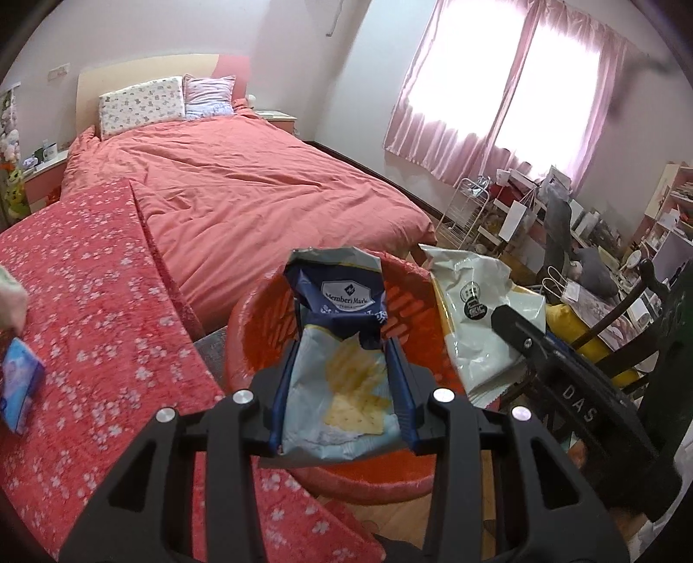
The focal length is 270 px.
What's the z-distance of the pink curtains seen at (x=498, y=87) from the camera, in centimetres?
The pink curtains seen at (x=498, y=87) sits about 143.7 centimetres away.
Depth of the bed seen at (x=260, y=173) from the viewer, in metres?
Its depth is about 0.993 metres.
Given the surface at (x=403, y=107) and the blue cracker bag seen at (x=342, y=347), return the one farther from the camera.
Farther: the surface at (x=403, y=107)
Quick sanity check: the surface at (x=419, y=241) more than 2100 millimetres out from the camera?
No.
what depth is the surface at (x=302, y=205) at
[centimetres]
It's about 86.9 centimetres away.
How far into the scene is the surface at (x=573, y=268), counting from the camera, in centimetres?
Roughly 88.8 centimetres.
